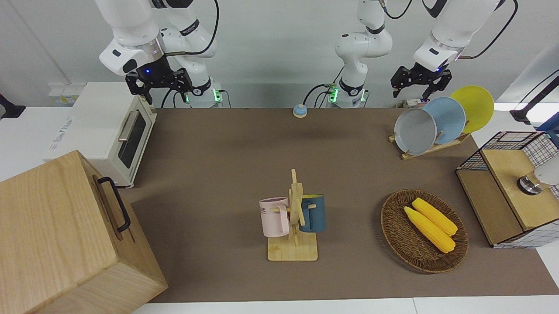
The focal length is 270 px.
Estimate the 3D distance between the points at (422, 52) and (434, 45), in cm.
3.4
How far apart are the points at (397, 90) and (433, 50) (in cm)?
16.6
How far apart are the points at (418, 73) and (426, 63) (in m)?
0.088
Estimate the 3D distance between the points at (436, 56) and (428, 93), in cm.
19.0
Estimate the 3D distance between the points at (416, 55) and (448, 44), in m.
0.070
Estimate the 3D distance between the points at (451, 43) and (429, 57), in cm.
5.2
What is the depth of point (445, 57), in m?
0.647
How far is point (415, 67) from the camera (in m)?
0.736
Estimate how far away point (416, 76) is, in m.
0.757
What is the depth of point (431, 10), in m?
0.640
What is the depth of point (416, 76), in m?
0.758
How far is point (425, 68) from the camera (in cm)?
71.1
